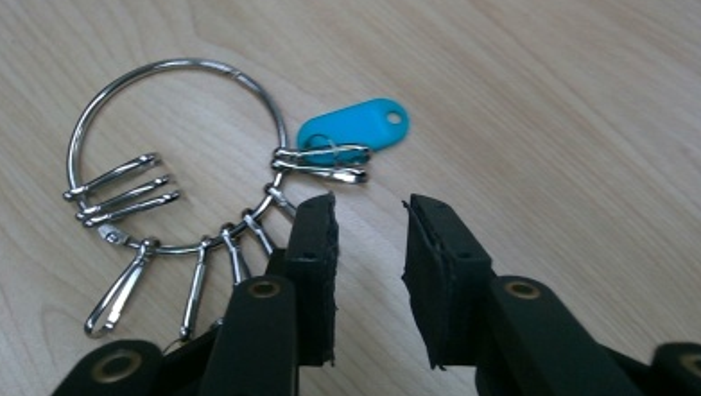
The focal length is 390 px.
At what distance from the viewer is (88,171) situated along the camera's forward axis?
0.499ft

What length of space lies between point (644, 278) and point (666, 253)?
15 millimetres

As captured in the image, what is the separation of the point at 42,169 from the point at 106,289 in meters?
0.058

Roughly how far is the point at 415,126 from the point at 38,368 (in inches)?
6.54

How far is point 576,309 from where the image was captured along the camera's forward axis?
14.8 centimetres

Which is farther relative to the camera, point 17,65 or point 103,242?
point 17,65

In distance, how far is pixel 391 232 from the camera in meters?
0.152

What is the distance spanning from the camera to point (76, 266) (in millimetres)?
140

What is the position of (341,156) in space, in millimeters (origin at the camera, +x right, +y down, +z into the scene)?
(-4, -16, 154)

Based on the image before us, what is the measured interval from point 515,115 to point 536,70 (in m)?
0.026

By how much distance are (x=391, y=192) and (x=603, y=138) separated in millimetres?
96

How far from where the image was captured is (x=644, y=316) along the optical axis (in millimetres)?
149

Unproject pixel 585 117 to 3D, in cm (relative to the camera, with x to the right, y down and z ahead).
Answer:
(10.2, -3.5, 17.2)

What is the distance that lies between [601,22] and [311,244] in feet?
0.627

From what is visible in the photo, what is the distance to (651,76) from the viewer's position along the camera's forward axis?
0.181 metres

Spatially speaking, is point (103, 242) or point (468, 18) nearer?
point (103, 242)

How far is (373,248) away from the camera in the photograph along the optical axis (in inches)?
5.90

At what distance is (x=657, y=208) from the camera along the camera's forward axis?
162mm

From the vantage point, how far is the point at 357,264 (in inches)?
5.82

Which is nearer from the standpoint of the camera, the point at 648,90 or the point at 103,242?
the point at 103,242

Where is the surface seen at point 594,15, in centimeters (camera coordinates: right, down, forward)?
(11.6, -8.7, 19.0)
